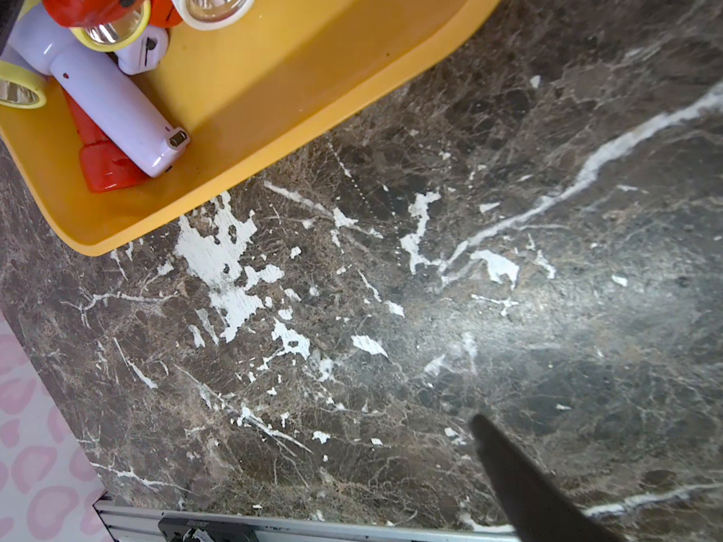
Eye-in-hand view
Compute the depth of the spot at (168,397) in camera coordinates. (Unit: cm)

Approx. 39.2 cm

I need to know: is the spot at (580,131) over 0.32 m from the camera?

No

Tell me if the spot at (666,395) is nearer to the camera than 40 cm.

Yes

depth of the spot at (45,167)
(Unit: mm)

Approx. 277 mm

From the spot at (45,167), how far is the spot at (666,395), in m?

Approx. 0.414 m

